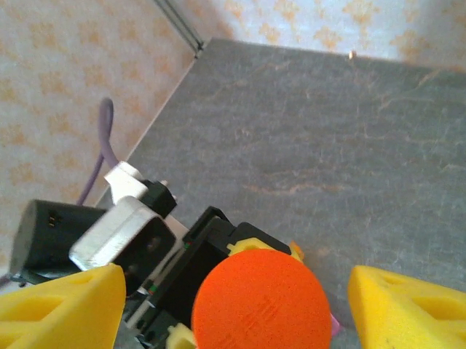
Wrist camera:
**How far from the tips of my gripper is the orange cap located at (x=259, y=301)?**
~1.5 cm.

